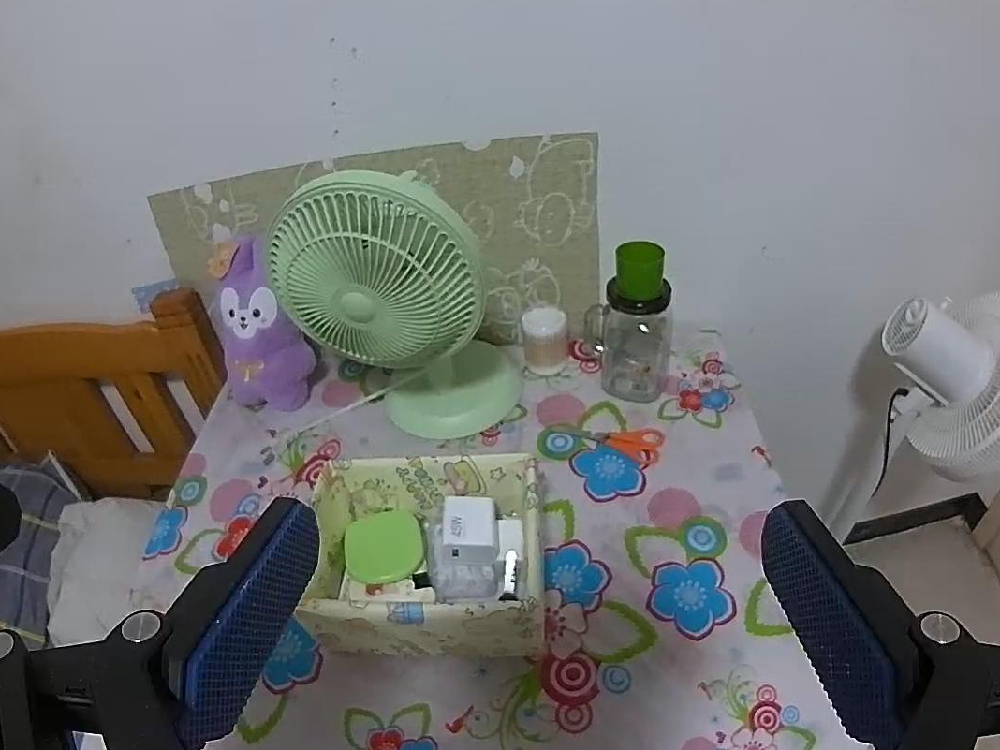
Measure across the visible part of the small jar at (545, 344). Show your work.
Actual span ≈ 8.9 cm
Edge pixels: (543, 306), (547, 376)
Apparent span = sqrt((547 - 543)^2 + (376 - 306)^2) = 70 px
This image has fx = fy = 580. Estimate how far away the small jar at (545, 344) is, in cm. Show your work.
Depth = focal length * actual span / apparent span = 580 * 8.9 / 70 = 73.7 cm
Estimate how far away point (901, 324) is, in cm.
68.6
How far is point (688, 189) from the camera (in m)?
0.69
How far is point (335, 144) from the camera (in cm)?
62.4
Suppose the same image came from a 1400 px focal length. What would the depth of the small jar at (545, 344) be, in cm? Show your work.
Depth = focal length * actual span / apparent span = 1400 * 8.9 / 70 = 178.0 cm
